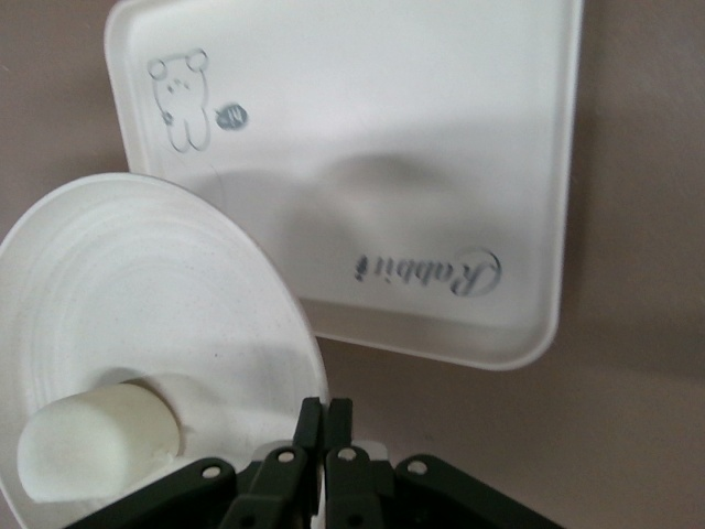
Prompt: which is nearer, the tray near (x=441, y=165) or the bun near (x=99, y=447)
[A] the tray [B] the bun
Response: [B]

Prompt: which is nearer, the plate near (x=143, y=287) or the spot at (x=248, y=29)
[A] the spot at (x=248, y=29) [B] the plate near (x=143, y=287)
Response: [B]

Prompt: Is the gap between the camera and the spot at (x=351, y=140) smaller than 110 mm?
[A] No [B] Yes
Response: [A]

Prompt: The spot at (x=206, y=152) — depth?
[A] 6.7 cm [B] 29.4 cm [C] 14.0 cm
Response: [B]

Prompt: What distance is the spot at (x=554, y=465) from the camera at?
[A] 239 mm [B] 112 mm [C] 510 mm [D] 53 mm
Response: [A]

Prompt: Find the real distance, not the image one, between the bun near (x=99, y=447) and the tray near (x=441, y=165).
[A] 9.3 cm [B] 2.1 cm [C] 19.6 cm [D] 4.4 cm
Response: [C]

